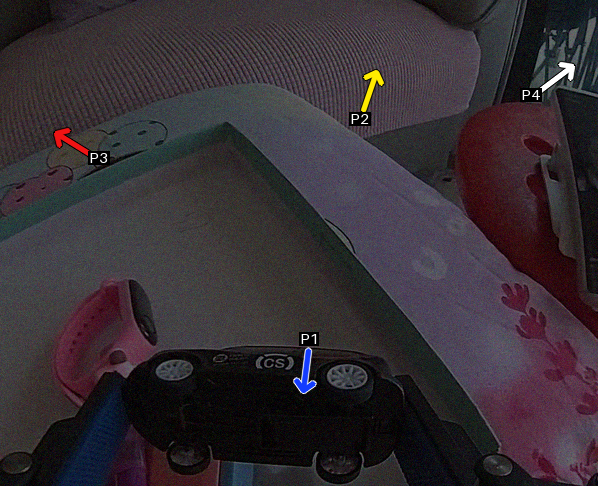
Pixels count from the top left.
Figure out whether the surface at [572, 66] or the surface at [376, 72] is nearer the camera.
surface at [376, 72]
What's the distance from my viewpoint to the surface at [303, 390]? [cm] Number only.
9.6
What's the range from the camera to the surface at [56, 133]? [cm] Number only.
37.5
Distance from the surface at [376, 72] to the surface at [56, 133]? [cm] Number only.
40.7
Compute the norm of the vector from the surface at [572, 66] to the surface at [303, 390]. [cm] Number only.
182.5
